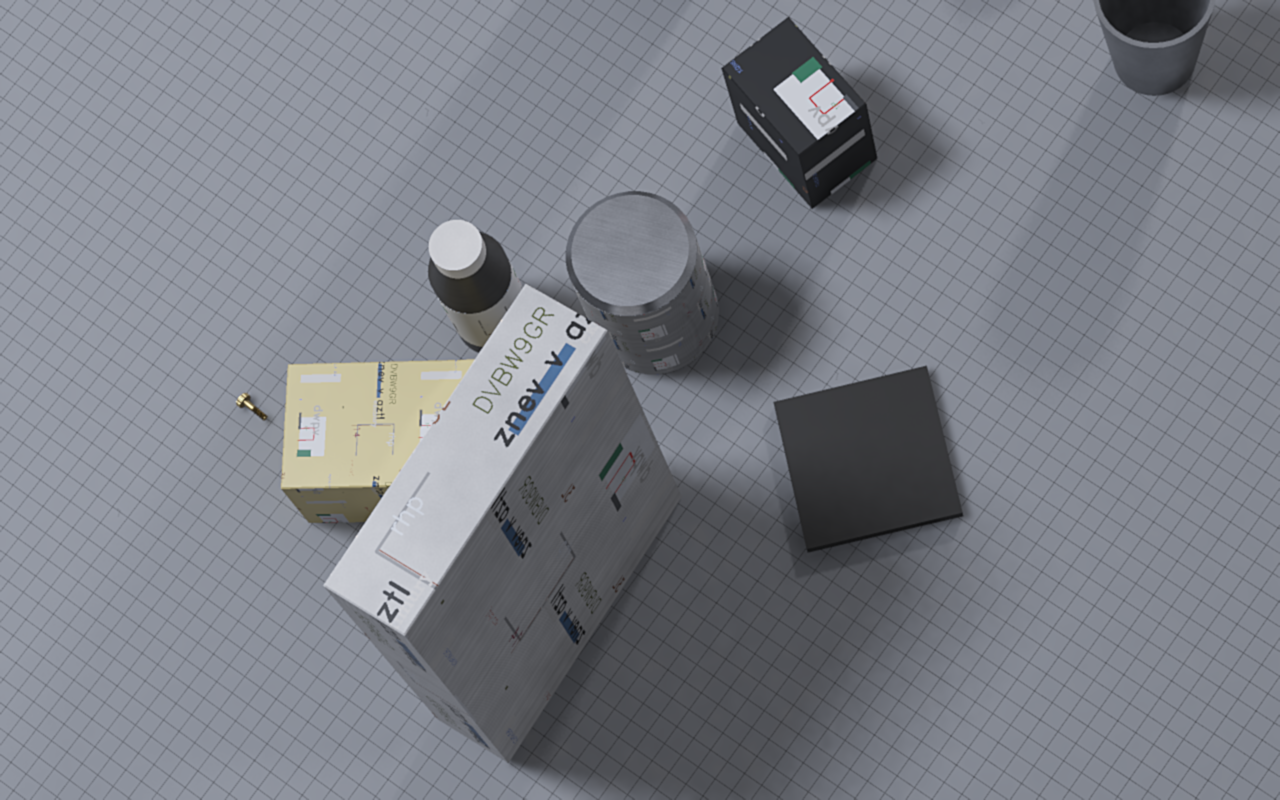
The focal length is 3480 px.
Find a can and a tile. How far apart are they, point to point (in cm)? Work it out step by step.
Can: pixel (643, 280), depth ~ 192.2 cm
Tile: pixel (867, 459), depth ~ 197.9 cm
Gap across the image ~ 16.2 cm
Depth gap = 197.9 - 192.2 = 5.7 cm
Total distance = sqrt(gap across the image**2 + depth gap**2) = sqrt(16.2**2 + 5.7**2) = 17.2 cm
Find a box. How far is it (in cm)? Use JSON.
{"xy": [510, 525], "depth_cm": 174.8}
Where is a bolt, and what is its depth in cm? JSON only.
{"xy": [250, 406], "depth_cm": 204.4}
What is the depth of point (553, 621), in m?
1.897
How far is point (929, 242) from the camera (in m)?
2.023
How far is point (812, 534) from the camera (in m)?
1.969
